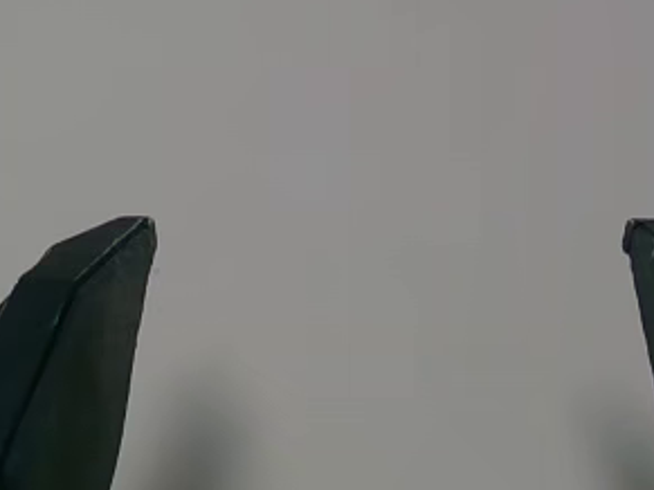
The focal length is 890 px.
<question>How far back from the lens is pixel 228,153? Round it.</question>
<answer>7 inches</answer>
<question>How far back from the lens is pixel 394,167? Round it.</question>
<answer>7 inches</answer>
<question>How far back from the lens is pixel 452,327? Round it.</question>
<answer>7 inches</answer>
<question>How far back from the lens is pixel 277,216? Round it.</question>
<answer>7 inches</answer>
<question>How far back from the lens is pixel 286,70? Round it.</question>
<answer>8 inches</answer>
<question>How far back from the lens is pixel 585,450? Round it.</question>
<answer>6 inches</answer>
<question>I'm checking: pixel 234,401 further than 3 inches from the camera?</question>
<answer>Yes</answer>
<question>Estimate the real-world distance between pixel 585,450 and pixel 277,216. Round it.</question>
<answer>3 inches</answer>
